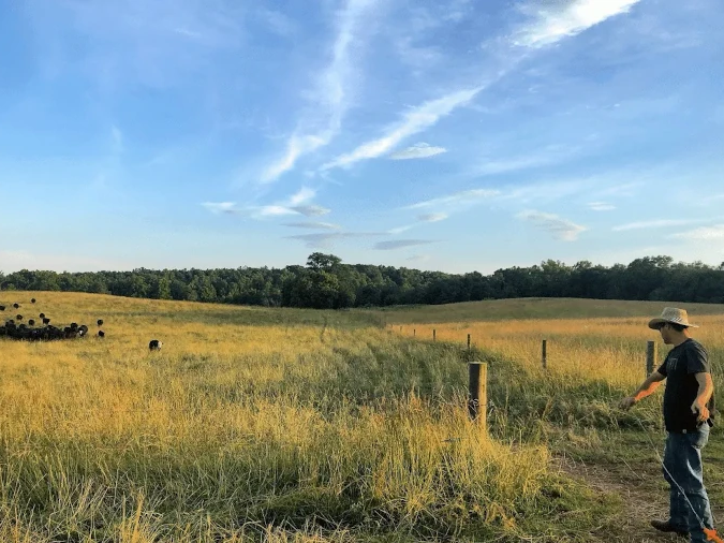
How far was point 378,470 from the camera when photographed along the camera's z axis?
4.36m

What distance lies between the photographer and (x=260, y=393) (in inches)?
406

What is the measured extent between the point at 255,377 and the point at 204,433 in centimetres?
771

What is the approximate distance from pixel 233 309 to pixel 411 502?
60.4 m

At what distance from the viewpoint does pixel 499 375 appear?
1206cm

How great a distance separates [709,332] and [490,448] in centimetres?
2034

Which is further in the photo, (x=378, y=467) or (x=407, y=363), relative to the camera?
(x=407, y=363)

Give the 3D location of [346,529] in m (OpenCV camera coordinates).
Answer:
(-0.11, 1.93, 3.68)

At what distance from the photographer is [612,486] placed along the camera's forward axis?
5419 mm

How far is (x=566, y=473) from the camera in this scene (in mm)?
5628

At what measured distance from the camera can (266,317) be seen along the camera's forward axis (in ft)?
174

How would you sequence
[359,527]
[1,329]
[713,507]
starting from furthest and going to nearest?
[1,329] > [713,507] > [359,527]

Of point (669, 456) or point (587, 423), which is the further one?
point (587, 423)

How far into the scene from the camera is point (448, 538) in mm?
3844

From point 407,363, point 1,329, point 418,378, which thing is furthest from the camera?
point 1,329

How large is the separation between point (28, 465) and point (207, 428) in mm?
1731

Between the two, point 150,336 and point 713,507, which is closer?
point 713,507

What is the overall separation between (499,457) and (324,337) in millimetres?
26684

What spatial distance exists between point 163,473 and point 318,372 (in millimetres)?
8854

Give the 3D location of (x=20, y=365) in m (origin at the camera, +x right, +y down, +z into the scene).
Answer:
(-12.36, 3.42, 17.39)

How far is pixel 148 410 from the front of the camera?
632 centimetres

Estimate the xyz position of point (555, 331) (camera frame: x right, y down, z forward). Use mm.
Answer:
(11448, 3563, 29627)

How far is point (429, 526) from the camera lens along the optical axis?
13.1 feet
